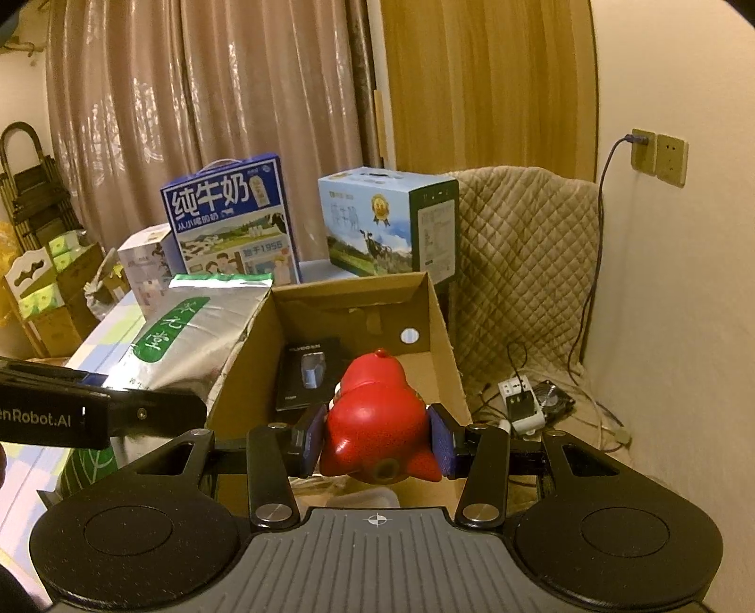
- Could a parallel gripper set to 0.6 inches close around the red toy at (378, 424)? True or false?
- false
- I want the one farther from the camera, the cardboard box at (389, 222) or the red toy at (378, 424).
- the cardboard box
